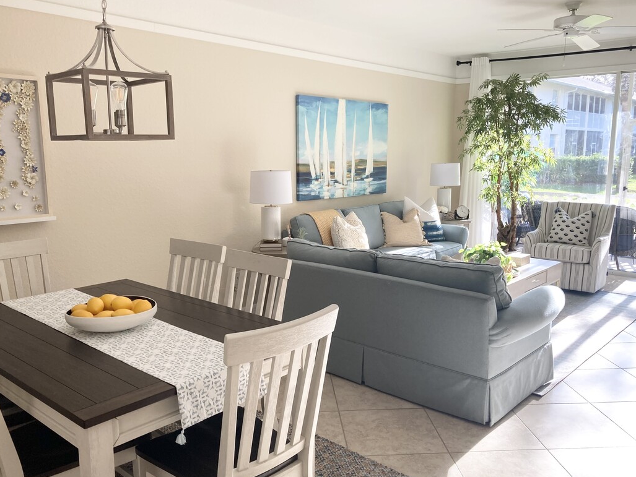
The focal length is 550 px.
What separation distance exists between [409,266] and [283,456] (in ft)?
5.27

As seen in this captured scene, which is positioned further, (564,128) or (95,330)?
(564,128)

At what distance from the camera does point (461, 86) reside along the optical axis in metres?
7.53

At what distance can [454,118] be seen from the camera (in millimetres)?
7624

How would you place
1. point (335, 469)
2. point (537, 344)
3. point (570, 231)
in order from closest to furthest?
point (335, 469) → point (537, 344) → point (570, 231)

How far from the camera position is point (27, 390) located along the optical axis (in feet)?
5.54

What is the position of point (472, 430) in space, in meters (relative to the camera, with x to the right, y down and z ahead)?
(0.82, 1.03, 2.93)

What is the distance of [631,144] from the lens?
6.38m

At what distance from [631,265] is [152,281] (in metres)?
5.41

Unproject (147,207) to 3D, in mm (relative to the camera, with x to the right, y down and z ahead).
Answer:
(-1301, -236, 4211)

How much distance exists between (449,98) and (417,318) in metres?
5.21

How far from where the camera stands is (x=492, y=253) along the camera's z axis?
14.3ft

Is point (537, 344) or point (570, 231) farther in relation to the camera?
point (570, 231)

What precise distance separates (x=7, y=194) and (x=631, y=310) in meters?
5.19

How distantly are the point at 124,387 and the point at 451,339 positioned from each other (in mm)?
1820

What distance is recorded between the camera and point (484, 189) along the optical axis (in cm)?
641

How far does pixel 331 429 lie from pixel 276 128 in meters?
3.05

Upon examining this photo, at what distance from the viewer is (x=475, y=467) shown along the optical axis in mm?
2596

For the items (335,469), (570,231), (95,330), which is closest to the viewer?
(95,330)

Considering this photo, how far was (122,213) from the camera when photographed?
13.3 feet

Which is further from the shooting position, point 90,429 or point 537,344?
point 537,344

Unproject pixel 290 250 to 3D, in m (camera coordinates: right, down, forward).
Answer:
(-0.19, 0.08, 3.77)

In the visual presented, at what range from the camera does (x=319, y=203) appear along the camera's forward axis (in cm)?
577
